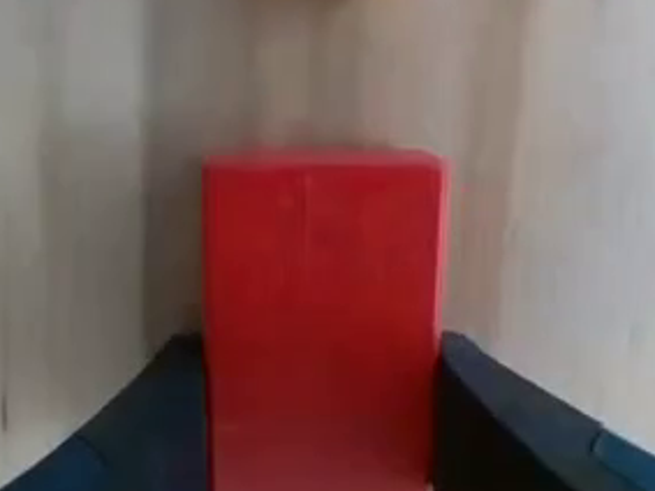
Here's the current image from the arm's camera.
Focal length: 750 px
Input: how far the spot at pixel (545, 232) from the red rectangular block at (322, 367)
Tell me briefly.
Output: That's roughly 4 centimeters.
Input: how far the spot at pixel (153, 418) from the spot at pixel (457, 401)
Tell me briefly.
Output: That's roughly 4 centimeters.
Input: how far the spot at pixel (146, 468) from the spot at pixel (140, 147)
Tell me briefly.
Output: That's roughly 4 centimeters.
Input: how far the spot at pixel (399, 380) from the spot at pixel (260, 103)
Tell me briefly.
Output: That's roughly 4 centimeters.
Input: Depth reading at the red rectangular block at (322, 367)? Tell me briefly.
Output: It's 9 centimeters away.
